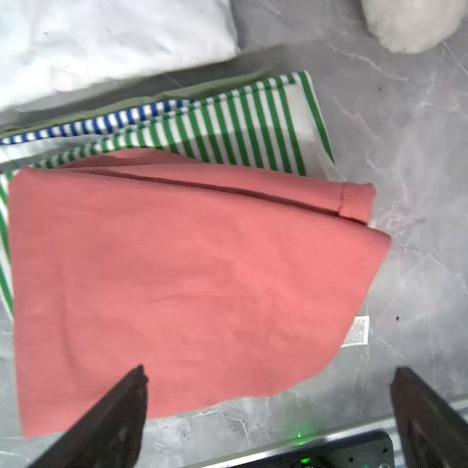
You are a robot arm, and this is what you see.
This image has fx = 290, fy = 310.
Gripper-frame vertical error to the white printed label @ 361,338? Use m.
Down: 0.153 metres
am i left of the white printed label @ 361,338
Yep
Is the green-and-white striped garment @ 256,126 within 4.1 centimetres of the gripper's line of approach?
Nope
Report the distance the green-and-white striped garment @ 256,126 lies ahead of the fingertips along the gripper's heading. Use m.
Roughly 0.146 metres
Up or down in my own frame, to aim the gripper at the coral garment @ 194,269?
Down
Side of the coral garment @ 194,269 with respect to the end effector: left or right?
Left
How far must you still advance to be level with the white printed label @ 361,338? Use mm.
Roughly 162 millimetres
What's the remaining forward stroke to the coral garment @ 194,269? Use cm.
Roughly 9.8 centimetres
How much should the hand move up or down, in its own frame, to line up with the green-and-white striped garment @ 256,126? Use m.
Up: 0.055 metres
